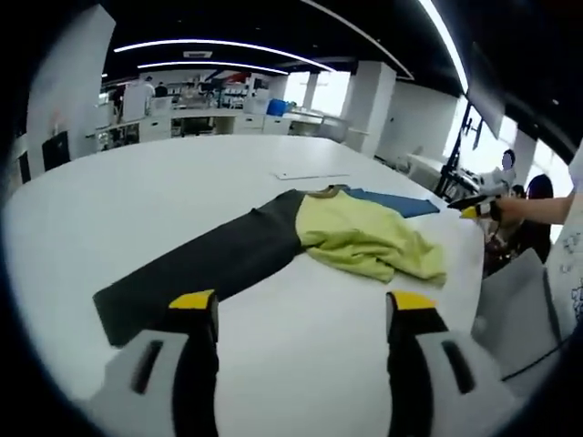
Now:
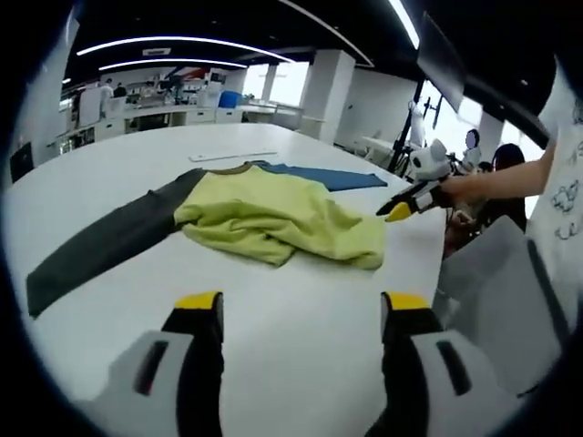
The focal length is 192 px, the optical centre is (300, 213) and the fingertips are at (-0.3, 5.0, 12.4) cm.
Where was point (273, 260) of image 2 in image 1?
[385, 279]
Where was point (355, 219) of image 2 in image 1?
[430, 246]
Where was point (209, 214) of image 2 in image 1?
[331, 240]
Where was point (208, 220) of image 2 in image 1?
[329, 245]
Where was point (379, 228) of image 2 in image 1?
[444, 252]
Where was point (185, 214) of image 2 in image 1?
[310, 239]
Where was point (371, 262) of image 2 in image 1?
[441, 280]
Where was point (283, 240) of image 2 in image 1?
[389, 263]
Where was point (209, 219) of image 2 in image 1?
[331, 244]
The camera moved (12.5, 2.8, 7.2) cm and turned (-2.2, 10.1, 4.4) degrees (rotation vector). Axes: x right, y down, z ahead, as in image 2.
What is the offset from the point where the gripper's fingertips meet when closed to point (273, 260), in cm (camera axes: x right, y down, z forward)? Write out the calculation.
Match in image 1: (385, 279)
Lens distortion: too large to triangulate
Estimated depth ≈ 22.4 cm
Right of the camera = (x − centre x) × depth ÷ focal length = (273 − 300) × 22.4 ÷ 192 = -3.1 cm
Down from the camera = (y − centre y) × depth ÷ focal length = (260 − 213) × 22.4 ÷ 192 = 5.5 cm
Offset = (right, down, depth) − fingertips = (-3.1, 5.5, 22.4) − (-0.3, 5.0, 12.4) = (-2.8, 0.5, 10.0) cm
Between the fingers? no
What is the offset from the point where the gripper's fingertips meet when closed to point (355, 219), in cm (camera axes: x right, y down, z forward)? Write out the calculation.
Match in image 1: (430, 246)
Lens distortion: too large to triangulate
Estimated depth ≈ 30.4 cm
Right of the camera ≈ 9.0 cm
Down from the camera ≈ 1.0 cm
Offset = (right, down, depth) − fingertips = (9.0, 1.0, 30.4) − (-0.3, 5.0, 12.4) = (9.3, -4.0, 18.0) cm
Between the fingers? no
